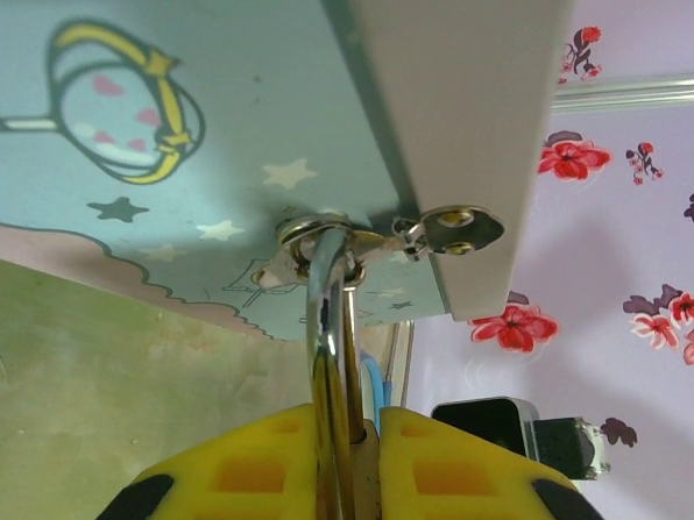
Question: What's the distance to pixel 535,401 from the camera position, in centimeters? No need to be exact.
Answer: Estimated at 61 cm.

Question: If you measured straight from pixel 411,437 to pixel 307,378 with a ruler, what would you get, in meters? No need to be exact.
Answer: My estimate is 0.19 m.

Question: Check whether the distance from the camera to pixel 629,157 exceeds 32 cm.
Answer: Yep.

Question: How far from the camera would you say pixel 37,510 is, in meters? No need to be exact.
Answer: It's roughly 0.10 m from the lens.

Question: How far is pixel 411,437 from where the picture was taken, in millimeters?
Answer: Close to 76 mm.

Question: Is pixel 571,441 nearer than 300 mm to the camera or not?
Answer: Yep.

